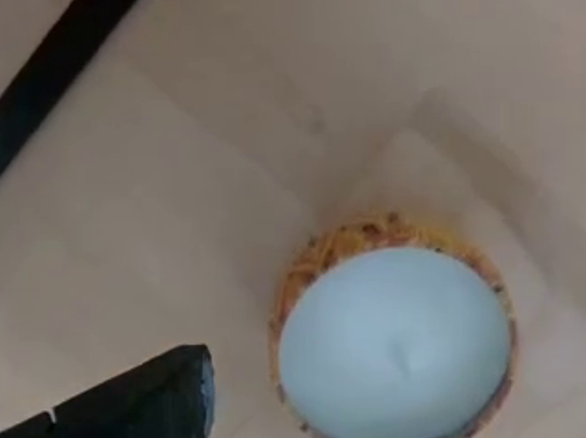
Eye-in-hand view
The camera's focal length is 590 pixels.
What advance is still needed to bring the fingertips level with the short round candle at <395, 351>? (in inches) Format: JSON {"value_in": 1.1}
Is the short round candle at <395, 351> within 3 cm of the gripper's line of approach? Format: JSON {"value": true}
